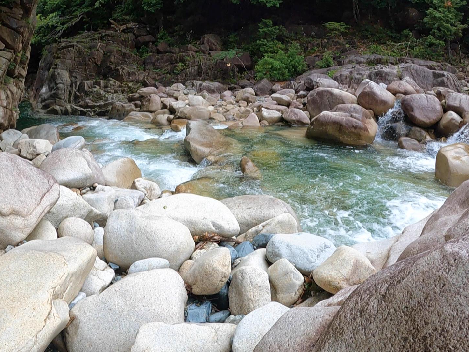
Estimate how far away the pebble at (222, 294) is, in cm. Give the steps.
Edges: (227, 279), (225, 309)
Real size ≈ 25.2 cm
Size in the image = √((227 - 225)² + (309 - 279)²) = 30 px
Focal length ≈ 410 px
Distance = focal length × real size / size in the image = 410 × 25.2 / 30 = 344.4 cm
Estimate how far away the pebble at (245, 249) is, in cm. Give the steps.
Edges: (237, 256), (253, 246)
Real size ≈ 20.5 cm
Size in the image = √((253 - 237)² + (256 - 246)²) = 19 px
Distance = focal length × real size / size in the image = 410 × 20.5 / 19 = 442.4 cm
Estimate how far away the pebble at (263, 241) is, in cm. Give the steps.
Edges: (251, 242), (273, 234)
Real size ≈ 26.0 cm
Size in the image = √((273 - 251)² + (242 - 234)²) = 23 px
Distance = focal length × real size / size in the image = 410 × 26.0 / 23 = 463.5 cm
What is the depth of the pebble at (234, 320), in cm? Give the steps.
Edges: (224, 322), (245, 315)
Real size ≈ 17.1 cm
Size in the image = √((245 - 224)² + (322 - 315)²) = 22 px
Distance = focal length × real size / size in the image = 410 × 17.1 / 22 = 318.7 cm
